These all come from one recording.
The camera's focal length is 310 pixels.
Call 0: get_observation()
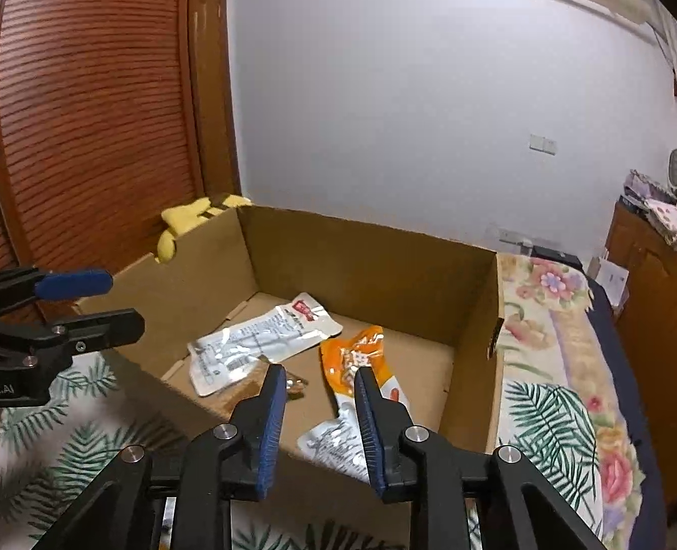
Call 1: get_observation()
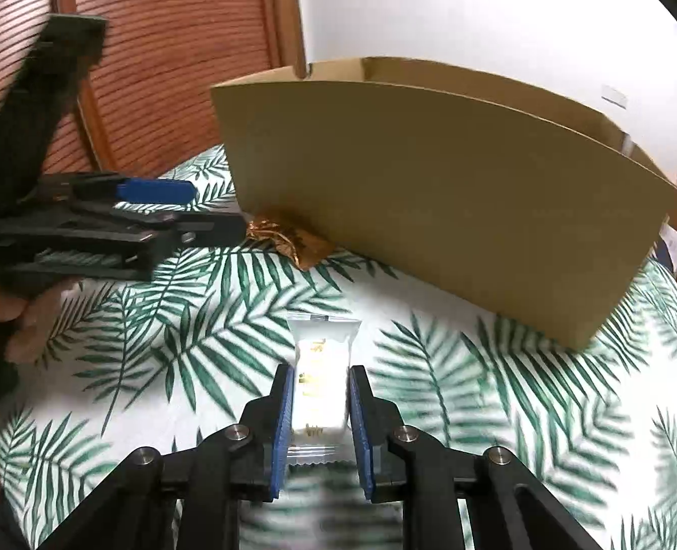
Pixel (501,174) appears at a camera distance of 5.0 inches.
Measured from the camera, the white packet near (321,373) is 4.6 inches away.
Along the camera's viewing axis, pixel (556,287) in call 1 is 5.6 inches out.
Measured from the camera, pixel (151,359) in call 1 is 6.5 inches away.
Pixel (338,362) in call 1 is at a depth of 4.7 inches.
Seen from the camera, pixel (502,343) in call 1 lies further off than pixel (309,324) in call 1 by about 1.3 inches.
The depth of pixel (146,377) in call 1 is 6.1 inches.
